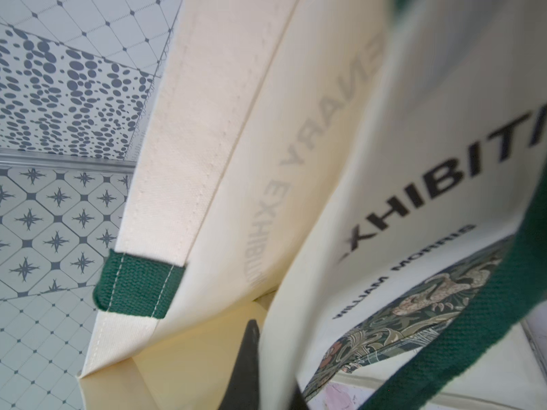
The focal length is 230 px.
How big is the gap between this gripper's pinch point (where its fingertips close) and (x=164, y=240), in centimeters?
5.3

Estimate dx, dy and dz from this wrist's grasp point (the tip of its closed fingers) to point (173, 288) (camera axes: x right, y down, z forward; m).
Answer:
(-0.044, -0.010, 0.017)

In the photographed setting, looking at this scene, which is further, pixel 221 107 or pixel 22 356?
pixel 22 356

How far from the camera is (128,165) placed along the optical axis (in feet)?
2.345

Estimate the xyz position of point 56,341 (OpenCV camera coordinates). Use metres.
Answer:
(-0.524, 0.307, 0.523)

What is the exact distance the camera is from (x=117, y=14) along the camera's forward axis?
0.323 metres

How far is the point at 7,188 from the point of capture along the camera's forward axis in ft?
1.752

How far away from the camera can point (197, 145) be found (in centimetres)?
7.3

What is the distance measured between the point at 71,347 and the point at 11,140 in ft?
1.609

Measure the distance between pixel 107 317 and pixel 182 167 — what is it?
85mm

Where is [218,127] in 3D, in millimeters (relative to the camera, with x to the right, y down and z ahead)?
(-18, -23, 71)

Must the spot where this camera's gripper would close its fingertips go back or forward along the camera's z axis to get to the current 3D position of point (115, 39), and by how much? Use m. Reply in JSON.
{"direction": "forward", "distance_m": 0.257}

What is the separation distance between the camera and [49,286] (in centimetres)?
54.0

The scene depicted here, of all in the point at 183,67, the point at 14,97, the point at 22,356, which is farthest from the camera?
the point at 22,356

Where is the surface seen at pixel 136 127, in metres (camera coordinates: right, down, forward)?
(-0.355, -0.187, 0.568)

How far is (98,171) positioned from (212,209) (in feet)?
2.567

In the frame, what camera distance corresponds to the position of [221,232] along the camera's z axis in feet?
0.331

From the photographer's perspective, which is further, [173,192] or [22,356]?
[22,356]

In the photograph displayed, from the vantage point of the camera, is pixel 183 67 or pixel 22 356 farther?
pixel 22 356

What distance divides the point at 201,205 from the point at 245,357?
0.052 metres

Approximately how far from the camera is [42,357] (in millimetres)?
503

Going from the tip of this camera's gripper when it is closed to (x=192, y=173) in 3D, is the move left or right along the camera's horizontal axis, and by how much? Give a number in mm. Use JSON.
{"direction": "left", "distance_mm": 23}

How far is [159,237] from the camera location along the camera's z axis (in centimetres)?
9.3

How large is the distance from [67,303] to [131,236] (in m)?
0.698

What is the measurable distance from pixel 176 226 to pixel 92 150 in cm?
72.2

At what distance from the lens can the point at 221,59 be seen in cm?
5.9

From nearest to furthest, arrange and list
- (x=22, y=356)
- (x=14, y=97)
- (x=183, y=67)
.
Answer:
(x=183, y=67) → (x=14, y=97) → (x=22, y=356)
